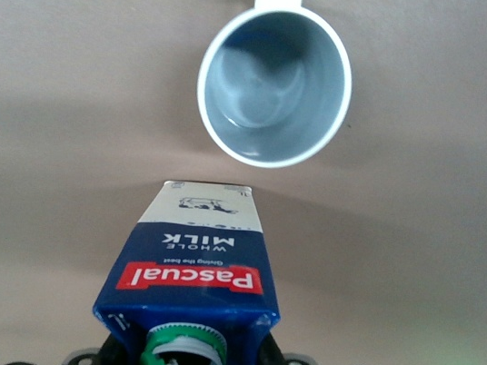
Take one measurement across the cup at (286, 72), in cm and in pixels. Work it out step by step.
True span ≈ 8.1 cm
Endpoints: (219, 145), (330, 26)
Apparent span = √((330 − 219)² + (145 − 26)²) = 163 px
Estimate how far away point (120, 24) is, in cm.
25.8
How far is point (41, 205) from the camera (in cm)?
32.1
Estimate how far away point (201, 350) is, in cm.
12.4
